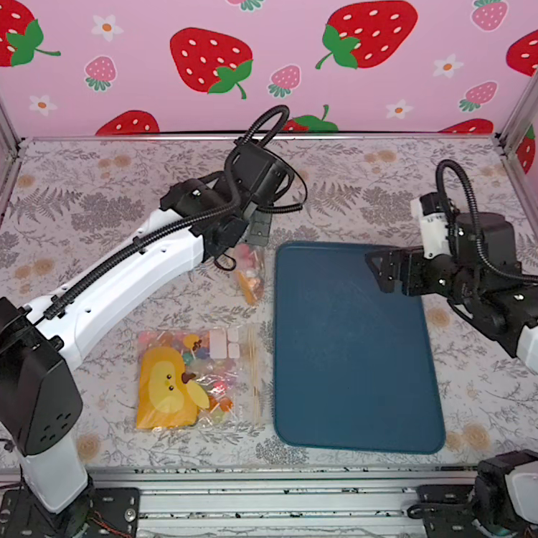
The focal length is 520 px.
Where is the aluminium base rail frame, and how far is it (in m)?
(376, 516), 0.769 m
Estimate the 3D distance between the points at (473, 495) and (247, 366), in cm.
37.7
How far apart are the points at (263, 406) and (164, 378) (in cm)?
16.9
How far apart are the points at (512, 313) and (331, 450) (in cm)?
38.9
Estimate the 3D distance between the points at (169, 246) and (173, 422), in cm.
43.2
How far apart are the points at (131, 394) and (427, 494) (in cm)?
47.8
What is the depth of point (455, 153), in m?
1.223
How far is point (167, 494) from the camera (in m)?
0.787
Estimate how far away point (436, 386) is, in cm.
86.8
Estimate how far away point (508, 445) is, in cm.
81.8
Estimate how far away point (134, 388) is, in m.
0.879
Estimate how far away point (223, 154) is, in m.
1.219
